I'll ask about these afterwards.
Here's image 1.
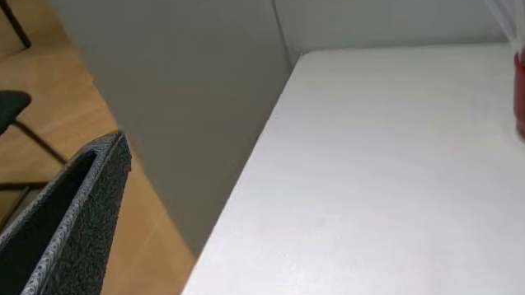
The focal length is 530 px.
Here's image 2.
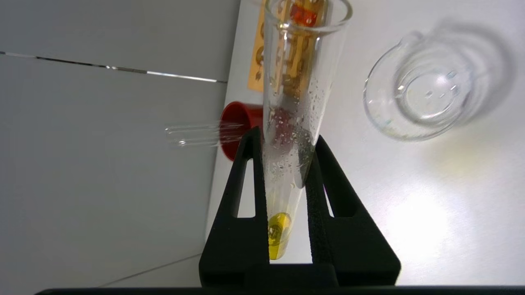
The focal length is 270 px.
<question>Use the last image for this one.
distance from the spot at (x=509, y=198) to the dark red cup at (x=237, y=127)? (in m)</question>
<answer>around 0.305 metres</answer>
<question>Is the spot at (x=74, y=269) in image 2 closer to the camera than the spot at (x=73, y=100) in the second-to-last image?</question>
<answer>yes</answer>
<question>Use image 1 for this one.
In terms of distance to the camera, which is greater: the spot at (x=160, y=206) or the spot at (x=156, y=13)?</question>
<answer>the spot at (x=160, y=206)</answer>
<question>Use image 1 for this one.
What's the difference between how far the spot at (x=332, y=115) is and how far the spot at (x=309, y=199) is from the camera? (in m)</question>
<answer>around 0.095 metres</answer>
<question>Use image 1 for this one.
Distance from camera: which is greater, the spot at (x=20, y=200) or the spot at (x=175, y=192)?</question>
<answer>the spot at (x=20, y=200)</answer>
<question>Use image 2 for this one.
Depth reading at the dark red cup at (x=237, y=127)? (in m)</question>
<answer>around 0.394 metres</answer>
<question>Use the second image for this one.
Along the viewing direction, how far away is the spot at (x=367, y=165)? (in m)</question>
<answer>around 0.309 metres</answer>
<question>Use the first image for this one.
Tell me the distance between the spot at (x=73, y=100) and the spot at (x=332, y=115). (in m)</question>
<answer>around 2.152 metres</answer>
